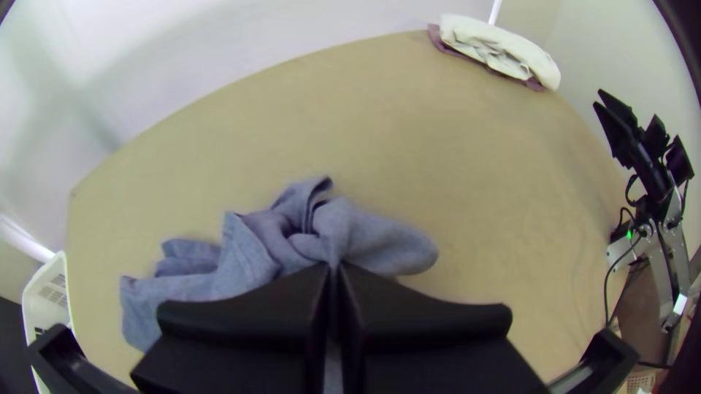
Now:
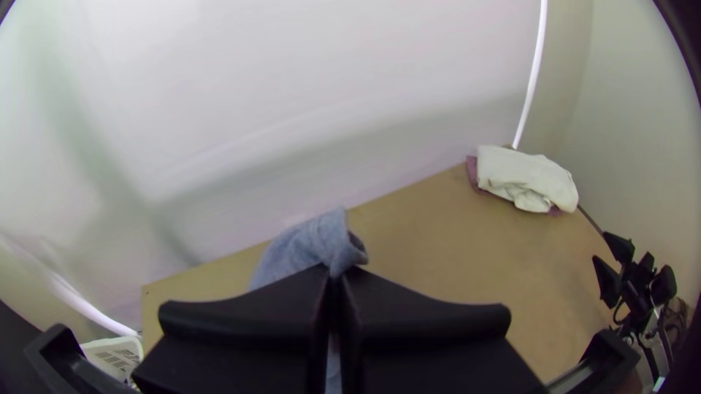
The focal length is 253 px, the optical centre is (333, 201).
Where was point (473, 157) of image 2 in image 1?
[436, 25]
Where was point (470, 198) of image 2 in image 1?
[435, 60]
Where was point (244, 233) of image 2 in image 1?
[175, 111]
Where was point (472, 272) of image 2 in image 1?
[444, 118]
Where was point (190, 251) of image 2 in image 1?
[120, 142]
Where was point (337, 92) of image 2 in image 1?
out of view
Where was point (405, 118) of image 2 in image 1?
out of view
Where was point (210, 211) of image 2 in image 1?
[136, 85]
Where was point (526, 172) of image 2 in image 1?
[497, 35]
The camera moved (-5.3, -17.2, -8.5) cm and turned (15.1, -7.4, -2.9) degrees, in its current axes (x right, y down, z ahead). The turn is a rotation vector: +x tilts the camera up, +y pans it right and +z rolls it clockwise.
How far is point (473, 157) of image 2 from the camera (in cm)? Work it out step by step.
Same point in image 1: (436, 25)
Lens distortion: too large to triangulate
Depth by eye ≈ 63.6 cm
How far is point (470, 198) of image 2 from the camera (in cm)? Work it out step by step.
Same point in image 1: (435, 60)
Lens distortion: too large to triangulate
Depth by eye ≈ 56.6 cm
